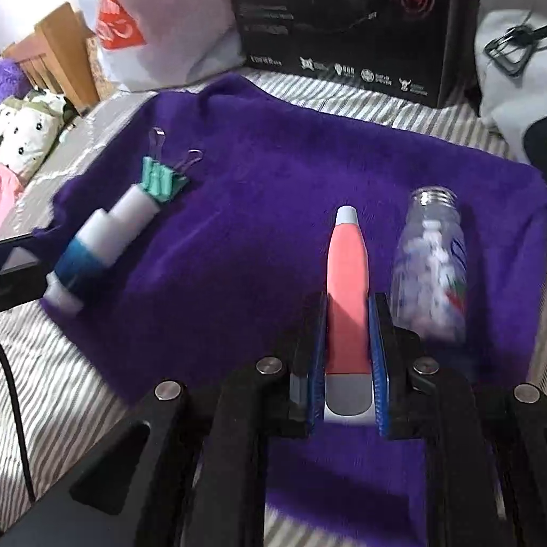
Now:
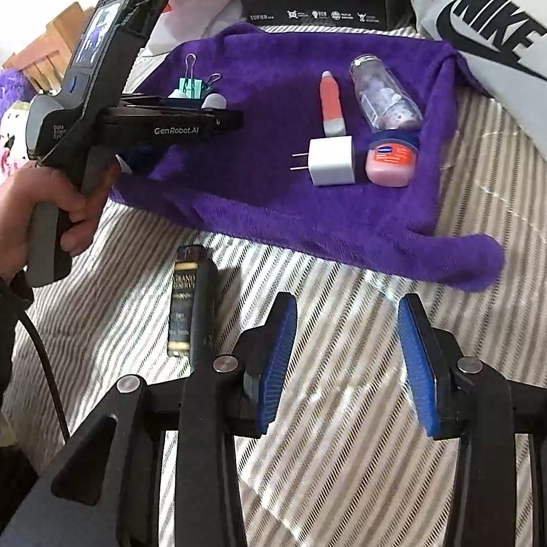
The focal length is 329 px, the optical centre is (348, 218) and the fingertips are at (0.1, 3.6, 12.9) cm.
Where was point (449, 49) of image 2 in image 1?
[542, 190]
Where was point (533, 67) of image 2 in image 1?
out of view
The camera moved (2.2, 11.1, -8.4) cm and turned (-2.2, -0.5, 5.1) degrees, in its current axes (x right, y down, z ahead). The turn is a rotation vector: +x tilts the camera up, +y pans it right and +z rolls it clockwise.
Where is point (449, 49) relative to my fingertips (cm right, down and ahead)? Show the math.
Match in image 1: (542, 190)
Lens distortion: too large to triangulate
Estimated depth ≈ 23.6 cm
Right of the camera ≈ 8.3 cm
Down from the camera ≈ -13.9 cm
Offset = (right, down, depth) − fingertips = (8.3, -13.9, 23.6) − (0.1, 3.6, 12.9) = (8.2, -17.5, 10.7) cm
If I closed now, would that point be between the fingertips? no
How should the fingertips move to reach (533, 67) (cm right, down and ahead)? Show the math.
Match in image 1: out of view, so can't triangulate
Estimated depth ≈ 17.8 cm
Right of the camera ≈ 12.5 cm
Down from the camera ≈ -10.1 cm
Offset = (right, down, depth) − fingertips = (12.5, -10.1, 17.8) − (0.1, 3.6, 12.9) = (12.4, -13.7, 4.9) cm
If I closed now, would that point be between the fingertips? no
